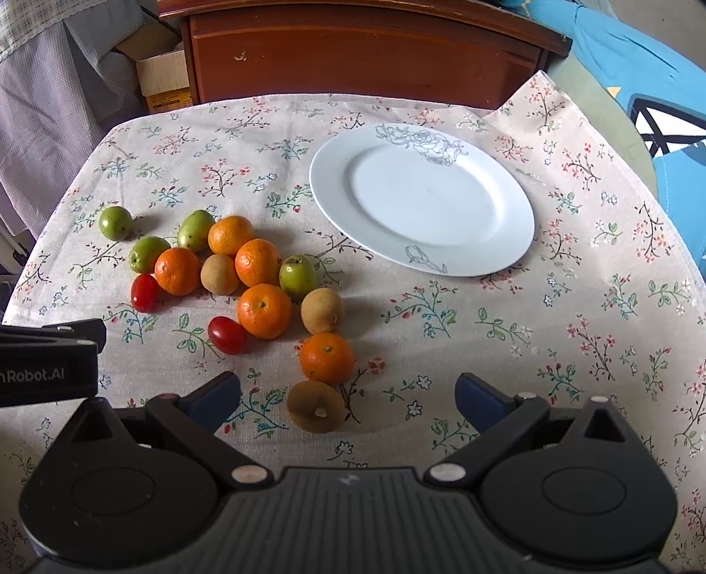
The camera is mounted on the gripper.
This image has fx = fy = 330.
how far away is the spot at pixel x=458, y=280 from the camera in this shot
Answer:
Approx. 23.7 centimeters
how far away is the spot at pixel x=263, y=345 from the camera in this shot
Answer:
Approx. 19.6 centimeters
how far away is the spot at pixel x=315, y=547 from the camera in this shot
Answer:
Approx. 3.8 centimeters
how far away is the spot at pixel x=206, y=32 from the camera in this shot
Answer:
Approx. 27.6 centimeters
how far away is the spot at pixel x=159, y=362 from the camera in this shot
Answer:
Approx. 18.1 centimeters
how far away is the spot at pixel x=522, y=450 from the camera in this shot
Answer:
Approx. 6.8 centimeters
